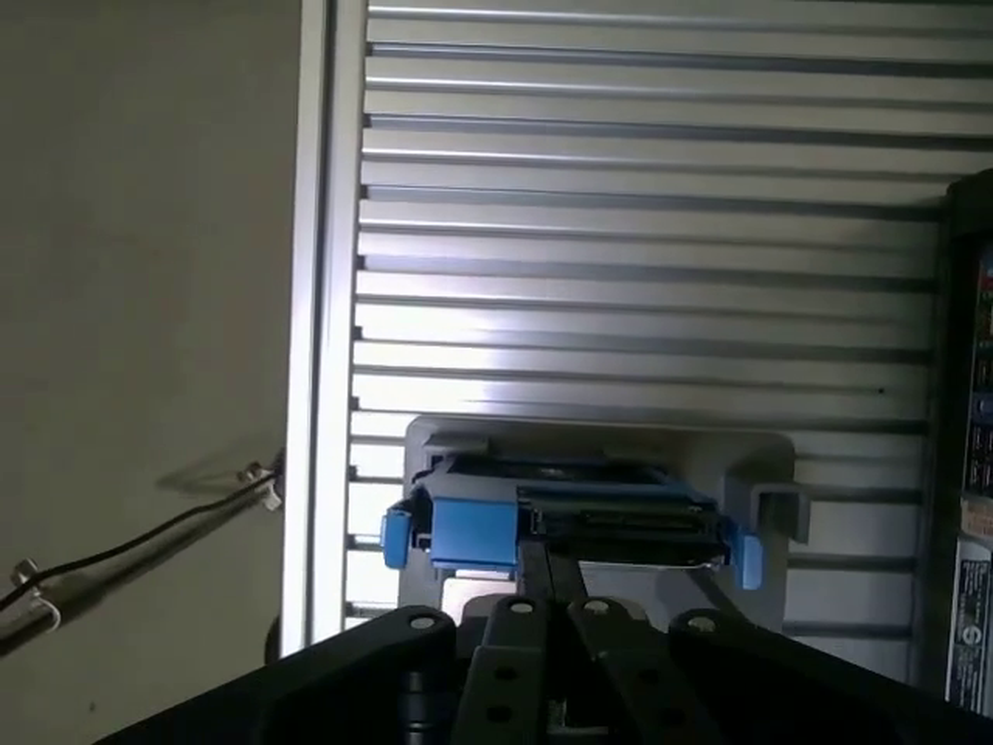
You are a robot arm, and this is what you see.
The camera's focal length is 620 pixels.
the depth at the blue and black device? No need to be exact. roughly 0.19 metres
